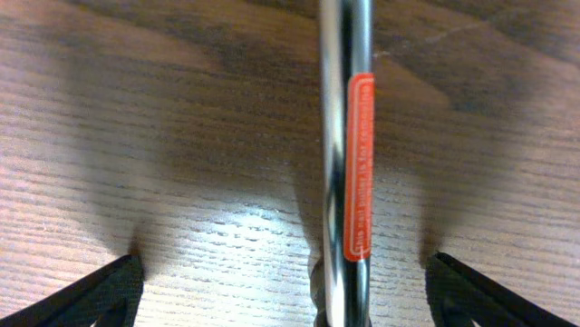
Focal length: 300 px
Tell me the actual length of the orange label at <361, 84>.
approx. 3.9 cm
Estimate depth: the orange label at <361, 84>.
approx. 5.7 cm
